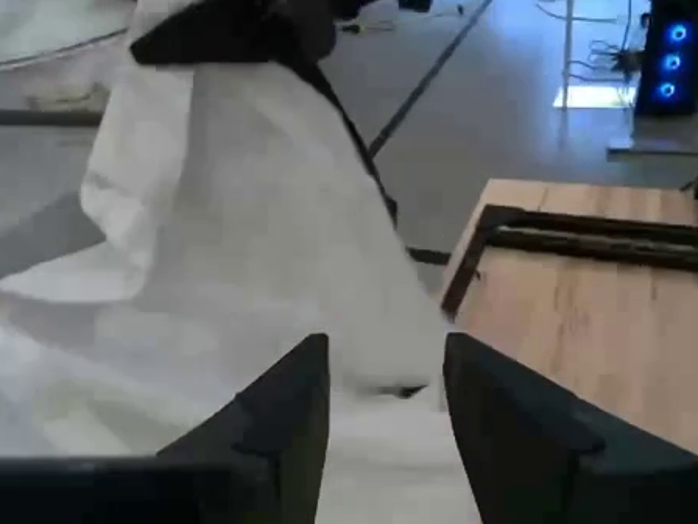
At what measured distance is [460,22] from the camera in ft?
12.10

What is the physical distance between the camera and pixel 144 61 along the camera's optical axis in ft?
1.08

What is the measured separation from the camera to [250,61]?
1.087 ft

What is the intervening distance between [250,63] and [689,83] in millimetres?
2630

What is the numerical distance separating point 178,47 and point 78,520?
34.0cm

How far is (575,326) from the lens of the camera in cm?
63.0

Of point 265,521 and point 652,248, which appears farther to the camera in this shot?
point 652,248

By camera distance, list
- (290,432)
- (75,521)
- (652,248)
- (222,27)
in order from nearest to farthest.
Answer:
1. (75,521)
2. (290,432)
3. (222,27)
4. (652,248)

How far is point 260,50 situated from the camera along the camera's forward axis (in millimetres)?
329

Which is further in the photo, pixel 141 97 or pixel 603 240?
pixel 603 240

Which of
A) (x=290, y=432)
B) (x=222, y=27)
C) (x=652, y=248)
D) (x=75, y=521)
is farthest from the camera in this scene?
(x=652, y=248)

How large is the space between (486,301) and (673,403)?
24.7 centimetres

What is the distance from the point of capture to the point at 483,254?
0.77 m

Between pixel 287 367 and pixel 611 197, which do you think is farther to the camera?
pixel 611 197

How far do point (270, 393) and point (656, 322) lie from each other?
0.66 m

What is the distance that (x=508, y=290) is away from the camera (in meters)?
0.70

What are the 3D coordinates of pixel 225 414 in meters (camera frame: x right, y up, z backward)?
(-0.017, -0.021, -0.068)

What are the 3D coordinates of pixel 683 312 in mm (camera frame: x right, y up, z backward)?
(405, -62, -608)

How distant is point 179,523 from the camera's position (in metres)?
0.04

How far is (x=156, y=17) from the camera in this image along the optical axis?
0.32 meters

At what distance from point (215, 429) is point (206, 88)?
316 millimetres

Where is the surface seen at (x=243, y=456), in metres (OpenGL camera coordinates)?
(-0.012, -0.022, -0.057)
